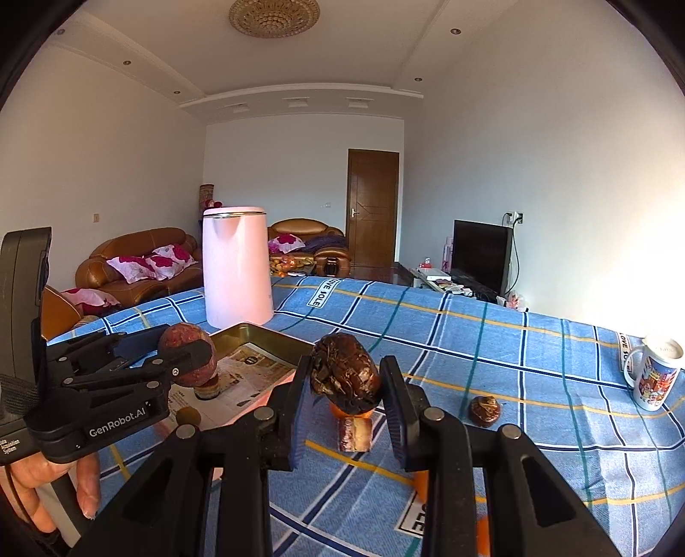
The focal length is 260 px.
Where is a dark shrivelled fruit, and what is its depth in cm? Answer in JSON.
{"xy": [343, 374], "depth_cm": 9.7}
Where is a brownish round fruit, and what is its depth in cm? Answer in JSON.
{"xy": [182, 333], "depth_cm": 16.4}
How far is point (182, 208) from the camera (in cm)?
341.6
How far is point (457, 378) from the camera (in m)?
0.318
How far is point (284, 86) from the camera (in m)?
2.788
